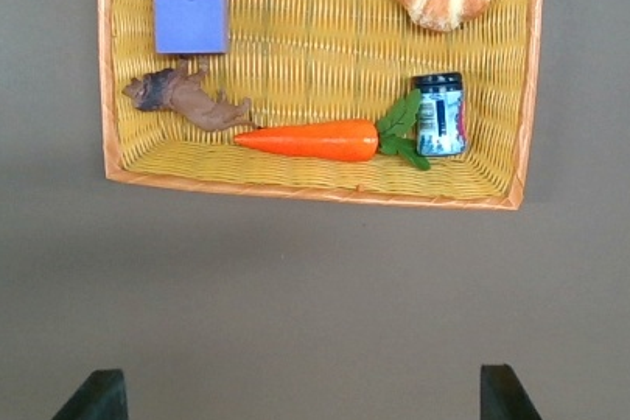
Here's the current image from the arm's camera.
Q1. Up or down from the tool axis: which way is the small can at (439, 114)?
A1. up

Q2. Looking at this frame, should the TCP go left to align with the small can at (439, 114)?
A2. No.

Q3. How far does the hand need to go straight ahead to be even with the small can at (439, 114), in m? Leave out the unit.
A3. 0.415

